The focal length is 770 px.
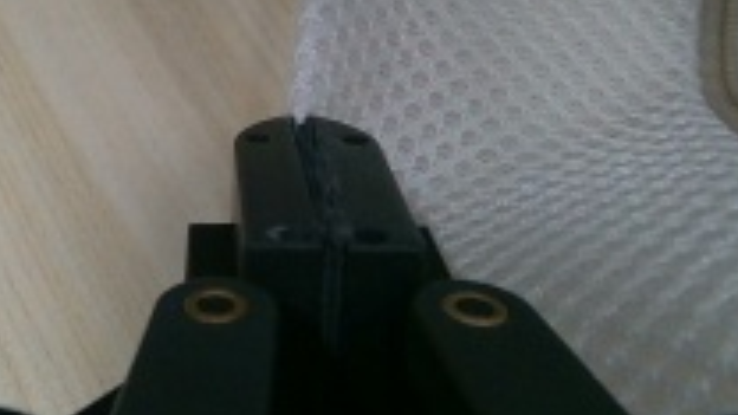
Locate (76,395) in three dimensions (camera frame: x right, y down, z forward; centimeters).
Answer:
(-3.9, 2.5, 10.1)

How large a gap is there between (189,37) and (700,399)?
8.1 cm

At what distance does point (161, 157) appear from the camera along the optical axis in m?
0.111

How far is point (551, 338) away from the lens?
0.069 m

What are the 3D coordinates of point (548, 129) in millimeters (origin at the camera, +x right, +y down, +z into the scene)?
(23, -11, 107)

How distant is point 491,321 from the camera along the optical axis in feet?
0.232

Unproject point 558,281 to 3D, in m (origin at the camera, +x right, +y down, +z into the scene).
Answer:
(0.022, 0.009, 0.099)

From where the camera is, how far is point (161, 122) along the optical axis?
11.2 cm

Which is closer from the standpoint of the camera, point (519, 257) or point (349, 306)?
point (349, 306)

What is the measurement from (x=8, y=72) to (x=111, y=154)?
21 mm

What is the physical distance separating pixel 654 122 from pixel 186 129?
65 millimetres

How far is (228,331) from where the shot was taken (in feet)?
0.216

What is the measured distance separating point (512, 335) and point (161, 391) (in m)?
0.030

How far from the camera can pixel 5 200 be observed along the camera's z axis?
4.10 inches

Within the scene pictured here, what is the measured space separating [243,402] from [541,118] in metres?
0.064

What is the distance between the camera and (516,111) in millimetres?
107

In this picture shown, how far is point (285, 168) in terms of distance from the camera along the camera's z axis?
0.280 ft

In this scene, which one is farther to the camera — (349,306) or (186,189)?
(186,189)

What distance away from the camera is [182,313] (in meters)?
0.067
